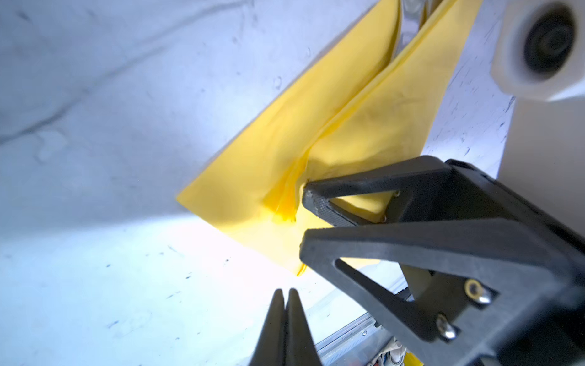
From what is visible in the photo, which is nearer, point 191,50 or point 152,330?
point 191,50

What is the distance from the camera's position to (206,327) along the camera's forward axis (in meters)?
0.143

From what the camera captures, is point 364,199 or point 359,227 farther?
point 364,199

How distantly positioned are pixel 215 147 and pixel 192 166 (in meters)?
0.012

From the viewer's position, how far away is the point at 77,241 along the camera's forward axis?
0.249 ft

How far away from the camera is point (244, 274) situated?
5.39 inches

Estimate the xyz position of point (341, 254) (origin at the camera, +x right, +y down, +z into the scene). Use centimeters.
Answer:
(2.0, 2.8, 8.9)

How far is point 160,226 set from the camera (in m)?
0.090

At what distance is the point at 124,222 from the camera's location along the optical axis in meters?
0.082

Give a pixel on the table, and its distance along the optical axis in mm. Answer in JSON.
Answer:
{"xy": [122, 93], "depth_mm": 62}

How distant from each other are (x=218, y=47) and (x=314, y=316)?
25.3cm

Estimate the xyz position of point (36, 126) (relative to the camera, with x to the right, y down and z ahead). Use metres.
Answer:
(-0.071, -0.015, 0.056)

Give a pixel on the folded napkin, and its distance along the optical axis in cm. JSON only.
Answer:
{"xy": [317, 125], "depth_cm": 10.4}

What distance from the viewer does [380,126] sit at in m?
0.118

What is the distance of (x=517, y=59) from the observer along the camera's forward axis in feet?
0.263

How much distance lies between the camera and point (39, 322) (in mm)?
83

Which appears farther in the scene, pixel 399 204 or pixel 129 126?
pixel 399 204

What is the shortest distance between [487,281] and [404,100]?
84 mm

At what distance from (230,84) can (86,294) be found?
102 mm
